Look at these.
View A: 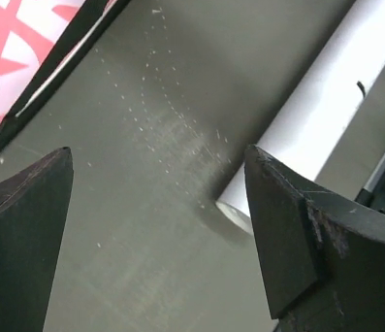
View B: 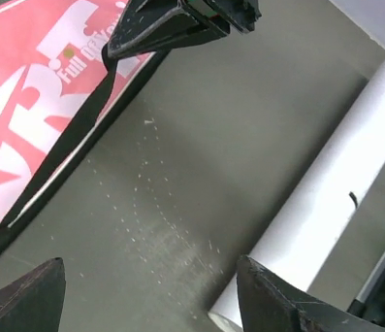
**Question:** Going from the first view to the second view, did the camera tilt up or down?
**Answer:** up

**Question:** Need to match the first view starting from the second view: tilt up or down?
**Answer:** down

